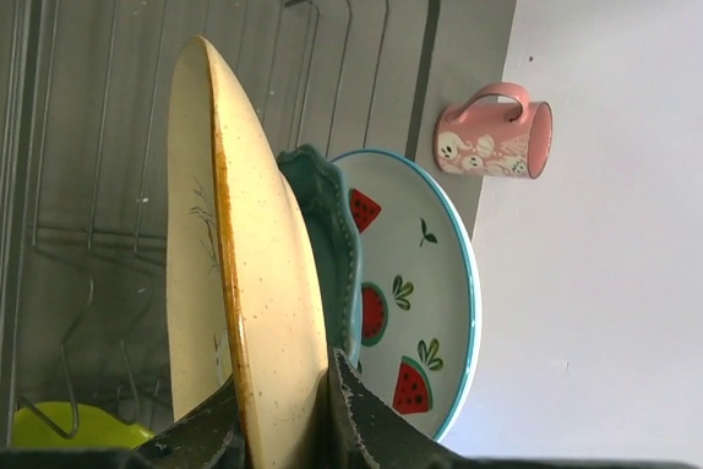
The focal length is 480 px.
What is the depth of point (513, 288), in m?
0.74
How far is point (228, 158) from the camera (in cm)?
9.9
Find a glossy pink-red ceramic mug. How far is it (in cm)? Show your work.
Position in the image: (480, 138)
Edges: (437, 126), (552, 132)
Size in the image = √((552 - 437)² + (132 - 126)²) = 115 px
True size ≈ 13.6 cm
Distance from the camera = focal length × true size / size in the image = 480 × 13.6 / 115 = 56.8 cm
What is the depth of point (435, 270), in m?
0.26
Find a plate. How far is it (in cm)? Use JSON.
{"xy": [421, 282], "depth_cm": 26.8}
